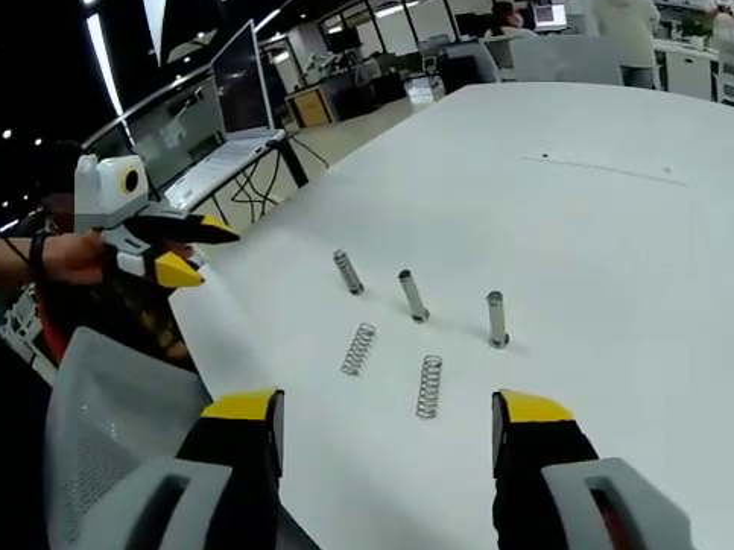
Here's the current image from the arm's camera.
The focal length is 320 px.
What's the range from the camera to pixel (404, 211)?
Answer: 470 mm
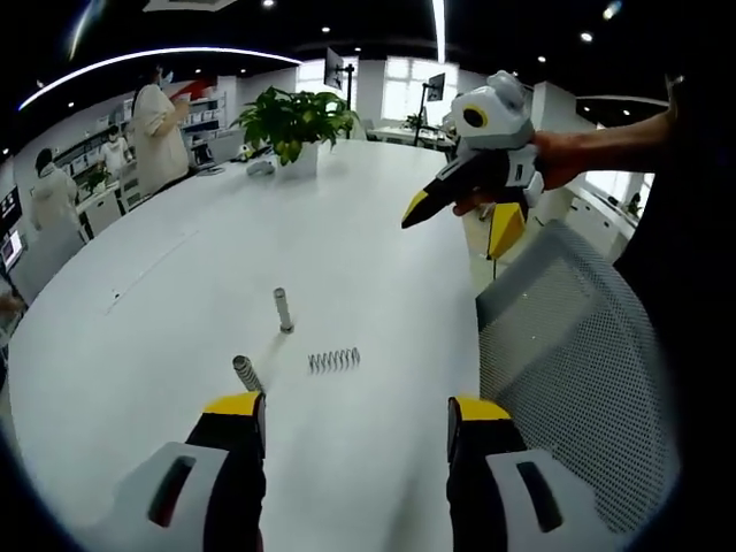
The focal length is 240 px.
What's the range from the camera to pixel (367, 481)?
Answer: 152 mm
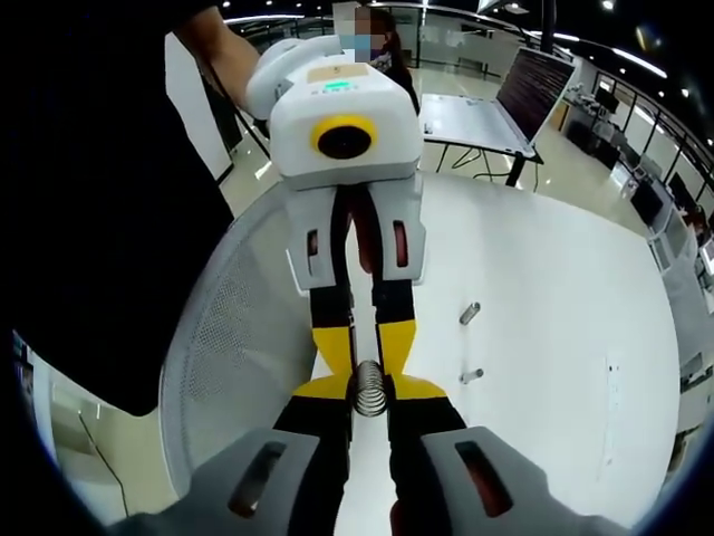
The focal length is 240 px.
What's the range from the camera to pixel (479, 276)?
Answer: 385 mm
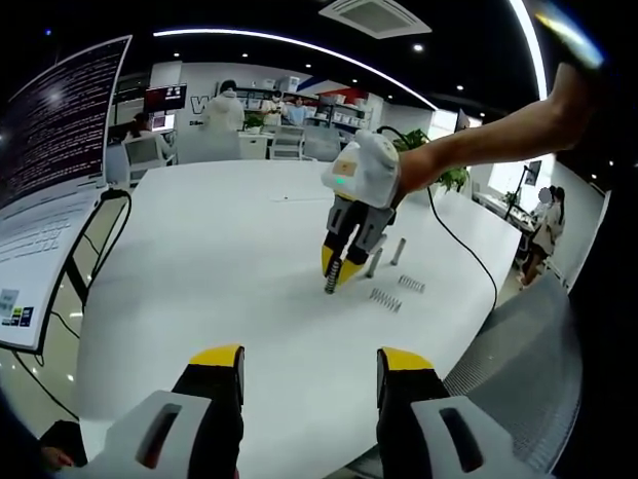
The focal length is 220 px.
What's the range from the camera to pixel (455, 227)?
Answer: 760 mm
